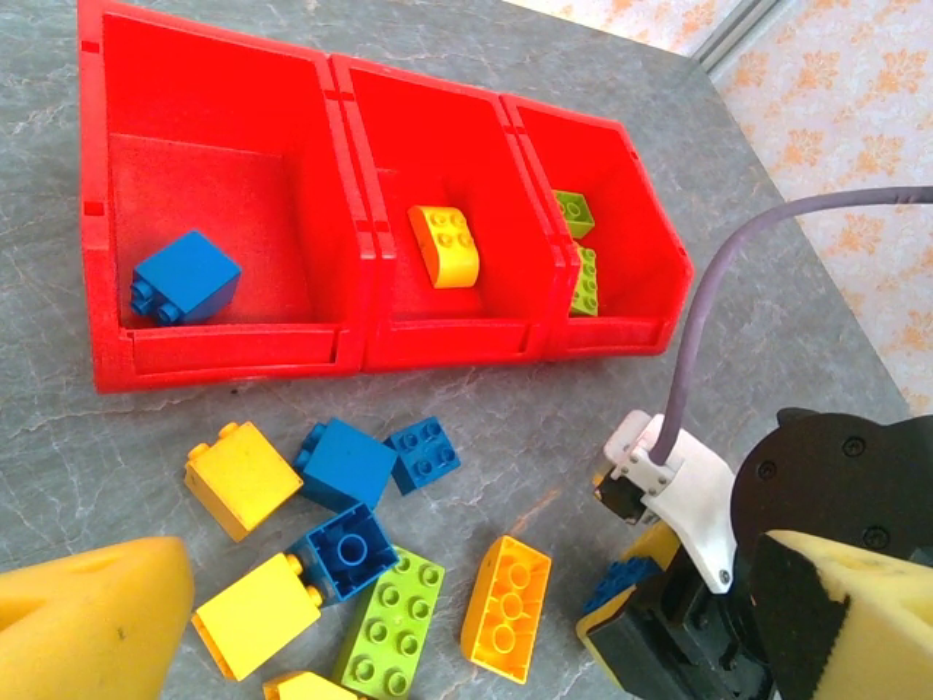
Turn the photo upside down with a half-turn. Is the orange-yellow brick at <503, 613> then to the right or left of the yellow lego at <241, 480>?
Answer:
left
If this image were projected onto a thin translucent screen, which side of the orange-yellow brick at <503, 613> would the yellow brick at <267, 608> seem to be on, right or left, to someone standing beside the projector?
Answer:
left
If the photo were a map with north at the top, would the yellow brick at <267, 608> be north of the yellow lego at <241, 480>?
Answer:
no
